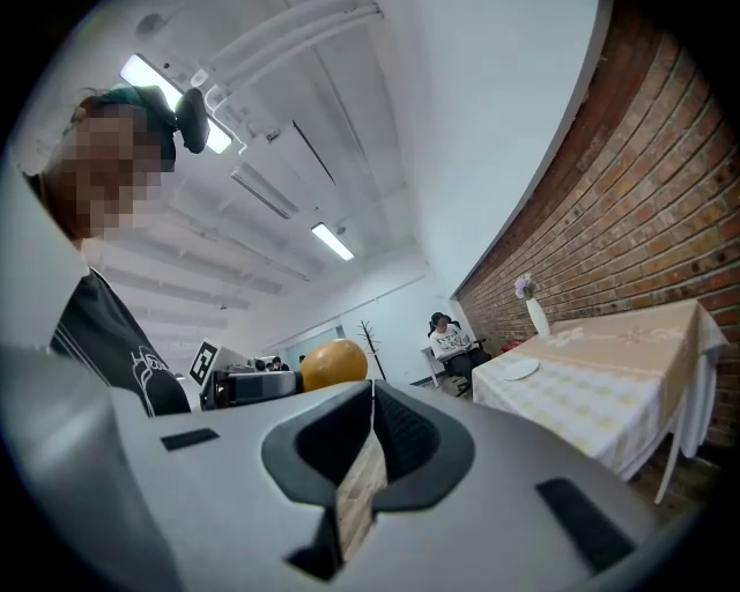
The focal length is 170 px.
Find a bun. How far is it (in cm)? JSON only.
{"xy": [334, 363], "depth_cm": 15.2}
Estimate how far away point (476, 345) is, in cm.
209.5
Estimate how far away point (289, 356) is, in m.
4.719
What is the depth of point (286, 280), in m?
4.616
